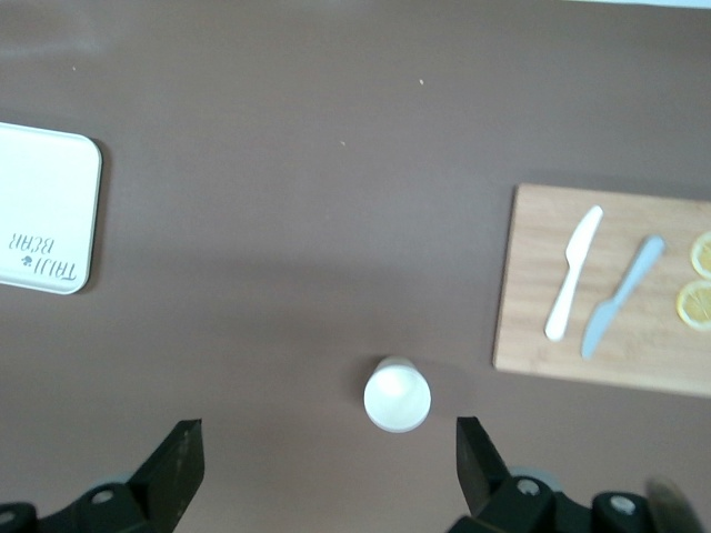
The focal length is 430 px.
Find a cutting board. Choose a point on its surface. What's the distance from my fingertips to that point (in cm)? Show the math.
Where the fingertips would meet: pixel (329, 424), depth ≈ 16.4 cm
Cutting board: pixel (648, 350), depth ≈ 54.3 cm
Forward = object depth − fingertip depth = 54.3 − 16.4 = 37.9 cm
Right of the fingertips ≈ 38.1 cm
Down from the fingertips ≈ 4.5 cm
Distance = √(forward² + right² + down²) = √(37.9² + 38.1² + 4.5²) = 53.9 cm
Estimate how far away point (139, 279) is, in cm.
59.5
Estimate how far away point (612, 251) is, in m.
0.537
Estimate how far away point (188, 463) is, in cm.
13.6
